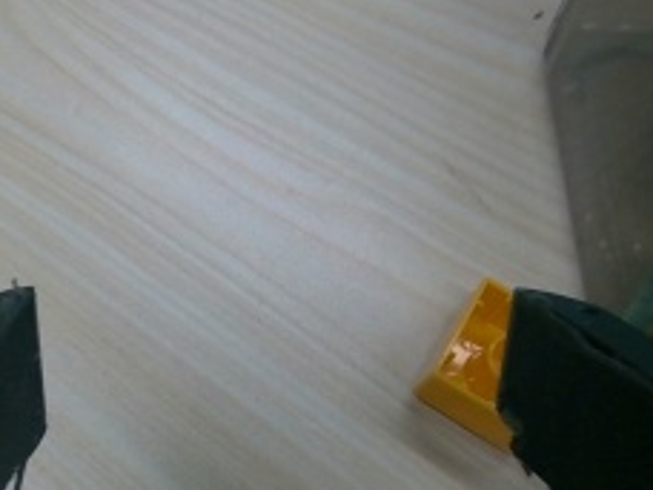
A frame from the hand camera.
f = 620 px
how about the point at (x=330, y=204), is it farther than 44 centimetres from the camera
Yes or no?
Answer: no
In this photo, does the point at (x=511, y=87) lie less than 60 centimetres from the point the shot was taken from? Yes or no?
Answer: yes
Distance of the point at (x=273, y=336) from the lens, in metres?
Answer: The depth is 0.178 metres.
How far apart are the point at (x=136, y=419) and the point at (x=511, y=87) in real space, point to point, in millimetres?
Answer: Somewhere around 169 millimetres.
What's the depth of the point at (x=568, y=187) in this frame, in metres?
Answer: Looks like 0.216 metres.
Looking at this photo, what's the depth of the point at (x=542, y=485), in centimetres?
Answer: It's roughly 17.0 centimetres from the lens.
